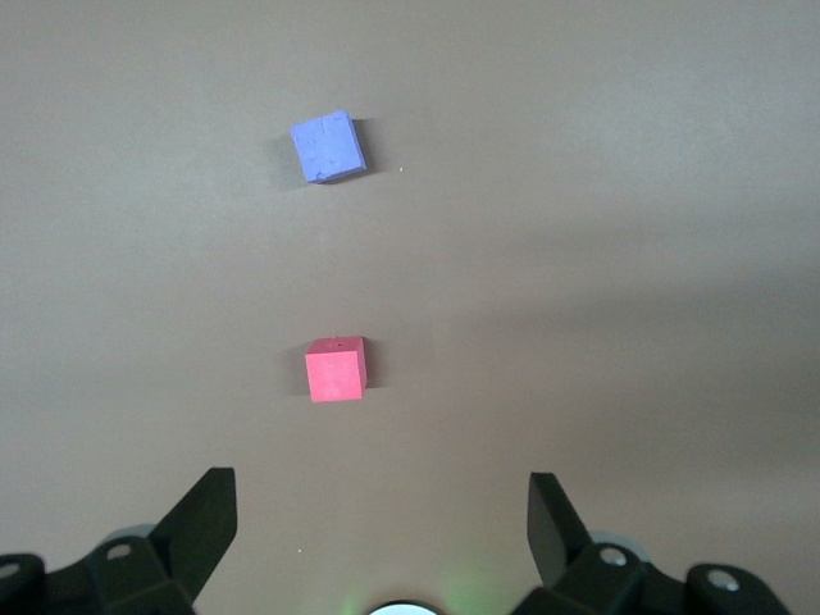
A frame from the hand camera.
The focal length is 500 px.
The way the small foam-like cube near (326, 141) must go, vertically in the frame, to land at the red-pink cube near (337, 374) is down.
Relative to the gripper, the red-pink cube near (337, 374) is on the left.
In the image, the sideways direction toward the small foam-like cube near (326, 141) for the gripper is left.
